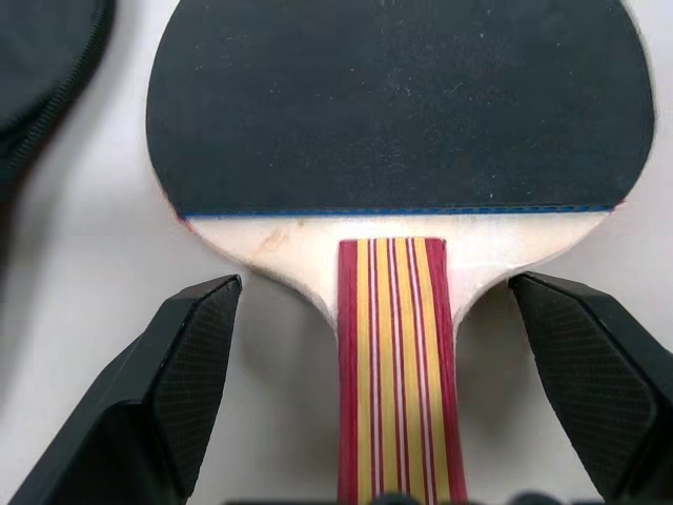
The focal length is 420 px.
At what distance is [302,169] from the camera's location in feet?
0.358

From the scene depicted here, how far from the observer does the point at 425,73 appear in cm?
11.5

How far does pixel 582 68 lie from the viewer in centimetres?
11.2

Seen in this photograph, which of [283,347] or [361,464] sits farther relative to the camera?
[283,347]

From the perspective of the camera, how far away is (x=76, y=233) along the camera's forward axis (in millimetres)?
122

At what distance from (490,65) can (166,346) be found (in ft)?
0.355

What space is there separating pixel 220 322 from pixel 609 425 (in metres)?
0.074

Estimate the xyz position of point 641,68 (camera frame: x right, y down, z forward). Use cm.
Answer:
(8.5, -5.1, 11.2)

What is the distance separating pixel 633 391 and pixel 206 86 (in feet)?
0.392

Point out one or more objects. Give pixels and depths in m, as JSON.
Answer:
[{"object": "table tennis paddle", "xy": [394, 99], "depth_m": 0.113}]

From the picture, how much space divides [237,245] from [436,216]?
0.051 meters

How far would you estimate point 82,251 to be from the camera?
0.120 meters

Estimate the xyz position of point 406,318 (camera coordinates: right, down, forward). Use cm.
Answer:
(1.6, 1.4, 8.6)

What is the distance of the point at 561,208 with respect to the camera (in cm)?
11.1

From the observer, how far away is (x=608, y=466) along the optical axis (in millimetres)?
68

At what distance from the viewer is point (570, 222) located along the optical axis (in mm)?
111

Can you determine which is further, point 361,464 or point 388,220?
point 388,220
